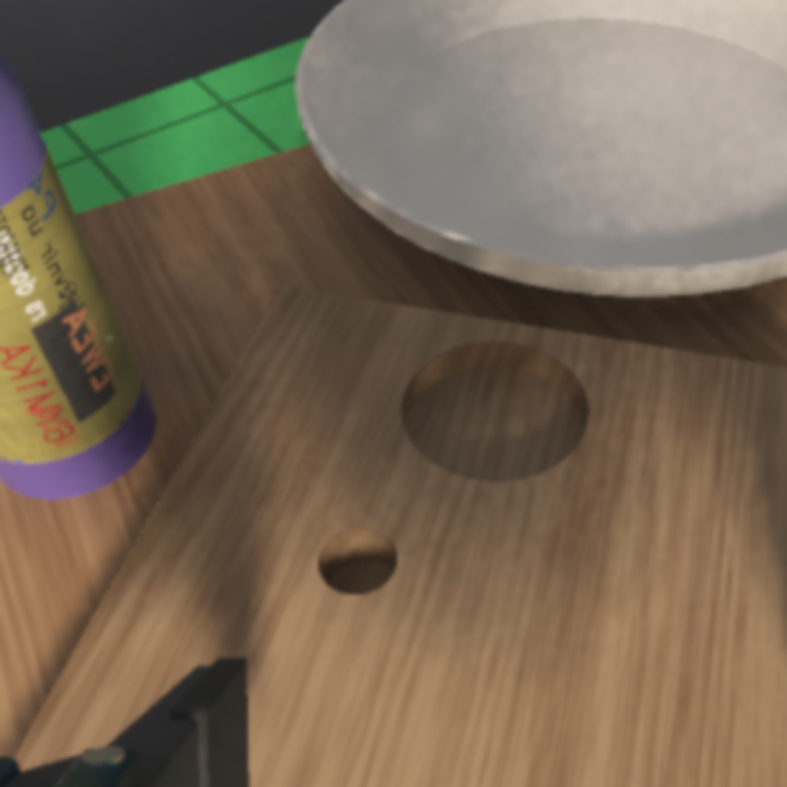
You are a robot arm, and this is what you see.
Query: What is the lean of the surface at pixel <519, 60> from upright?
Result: 90 deg
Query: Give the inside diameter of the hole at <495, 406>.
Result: 5 centimetres
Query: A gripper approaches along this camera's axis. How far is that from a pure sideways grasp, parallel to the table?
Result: 47 deg
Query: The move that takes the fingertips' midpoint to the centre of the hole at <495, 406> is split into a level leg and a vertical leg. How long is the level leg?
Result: 9 centimetres
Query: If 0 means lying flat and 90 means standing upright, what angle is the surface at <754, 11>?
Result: 39 deg
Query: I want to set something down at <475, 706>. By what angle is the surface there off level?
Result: 0 deg
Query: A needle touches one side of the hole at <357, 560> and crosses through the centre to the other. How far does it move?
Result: 2 centimetres
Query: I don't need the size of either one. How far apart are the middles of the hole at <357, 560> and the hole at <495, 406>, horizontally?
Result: 5 centimetres
